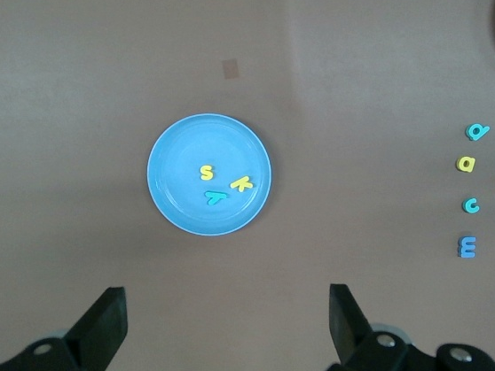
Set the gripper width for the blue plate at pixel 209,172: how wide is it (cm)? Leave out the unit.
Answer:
19.8
